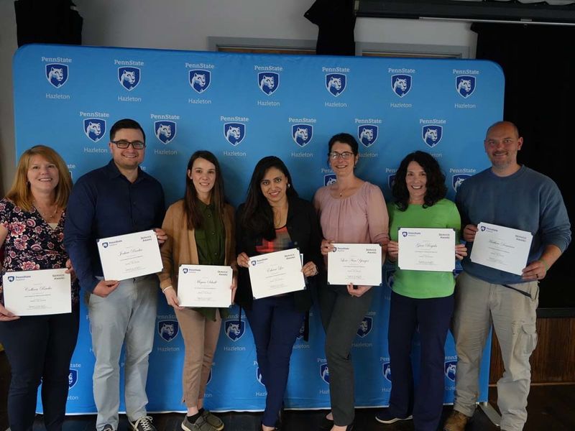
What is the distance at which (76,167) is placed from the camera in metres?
2.45

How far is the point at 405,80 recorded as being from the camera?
2568mm

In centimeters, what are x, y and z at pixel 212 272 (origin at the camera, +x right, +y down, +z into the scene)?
(-42, 32, 205)

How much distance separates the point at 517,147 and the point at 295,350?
1.93m

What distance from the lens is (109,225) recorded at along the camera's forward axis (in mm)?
2018

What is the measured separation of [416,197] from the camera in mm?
2238

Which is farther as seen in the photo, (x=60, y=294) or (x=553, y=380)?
(x=553, y=380)

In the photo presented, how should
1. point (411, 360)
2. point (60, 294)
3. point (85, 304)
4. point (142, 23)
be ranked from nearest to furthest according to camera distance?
1. point (60, 294)
2. point (85, 304)
3. point (411, 360)
4. point (142, 23)

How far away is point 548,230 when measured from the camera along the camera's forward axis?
2.14 m

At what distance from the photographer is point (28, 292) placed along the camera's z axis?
1863mm

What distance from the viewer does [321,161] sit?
8.43 feet

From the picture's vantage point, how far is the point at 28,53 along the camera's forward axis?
2361mm

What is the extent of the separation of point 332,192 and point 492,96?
1394 mm

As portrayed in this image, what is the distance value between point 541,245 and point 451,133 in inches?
36.7

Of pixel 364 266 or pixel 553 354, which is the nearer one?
pixel 364 266

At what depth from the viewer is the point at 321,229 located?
2260 millimetres

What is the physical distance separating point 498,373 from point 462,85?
2.28m

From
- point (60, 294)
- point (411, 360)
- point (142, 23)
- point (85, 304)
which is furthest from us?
point (142, 23)

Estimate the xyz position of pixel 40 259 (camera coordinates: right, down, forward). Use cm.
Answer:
(-128, 23, 193)

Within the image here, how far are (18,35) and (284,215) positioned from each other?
8.99ft

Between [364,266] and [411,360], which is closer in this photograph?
[364,266]

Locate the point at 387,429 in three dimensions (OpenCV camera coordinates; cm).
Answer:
(66, 142, 246)

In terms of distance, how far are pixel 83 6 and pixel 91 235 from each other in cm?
261
